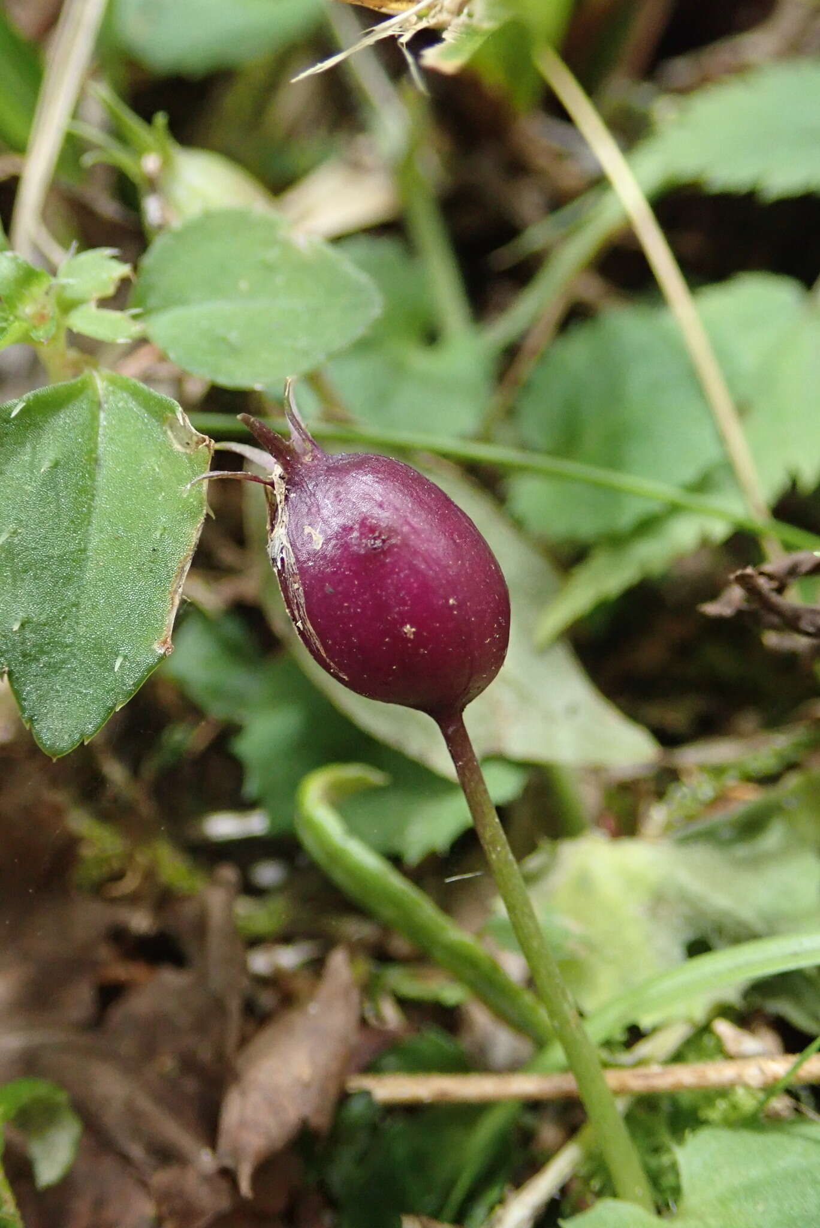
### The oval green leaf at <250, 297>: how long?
0.01 meters

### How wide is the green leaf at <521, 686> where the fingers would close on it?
0.01 meters

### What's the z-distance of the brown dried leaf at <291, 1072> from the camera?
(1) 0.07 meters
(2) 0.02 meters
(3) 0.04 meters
1

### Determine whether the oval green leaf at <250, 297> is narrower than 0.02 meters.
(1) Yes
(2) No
1

